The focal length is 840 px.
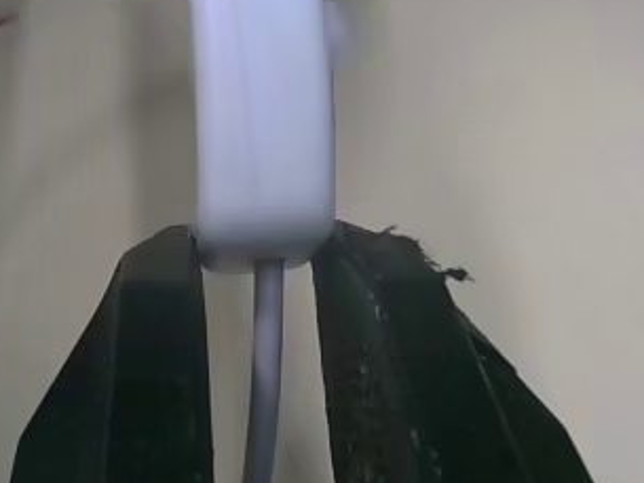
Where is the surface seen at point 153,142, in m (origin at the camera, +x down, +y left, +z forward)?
(-0.019, 0.032, 0.154)

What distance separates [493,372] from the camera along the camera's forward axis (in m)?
0.072

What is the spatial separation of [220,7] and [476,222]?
86 mm

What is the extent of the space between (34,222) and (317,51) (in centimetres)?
8.7

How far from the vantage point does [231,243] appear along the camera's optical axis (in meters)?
0.077

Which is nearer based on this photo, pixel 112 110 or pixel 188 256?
pixel 188 256

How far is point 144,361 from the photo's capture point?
0.243ft

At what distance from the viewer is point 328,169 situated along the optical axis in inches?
3.05

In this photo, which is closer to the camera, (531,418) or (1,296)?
(531,418)

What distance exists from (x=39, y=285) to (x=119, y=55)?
4.9cm

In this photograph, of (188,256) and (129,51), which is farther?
(129,51)

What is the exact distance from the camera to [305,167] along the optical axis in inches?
2.99

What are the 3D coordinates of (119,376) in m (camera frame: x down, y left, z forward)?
(0.012, 0.018, 0.072)

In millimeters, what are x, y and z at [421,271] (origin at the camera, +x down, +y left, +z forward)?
(3, -9, 81)

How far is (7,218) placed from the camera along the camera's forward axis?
0.146 metres

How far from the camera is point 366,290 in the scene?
0.260 feet

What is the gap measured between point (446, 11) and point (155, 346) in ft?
0.378

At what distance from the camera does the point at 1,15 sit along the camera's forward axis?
0.526 ft

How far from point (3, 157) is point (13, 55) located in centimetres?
2.3

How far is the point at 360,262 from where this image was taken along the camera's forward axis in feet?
0.267
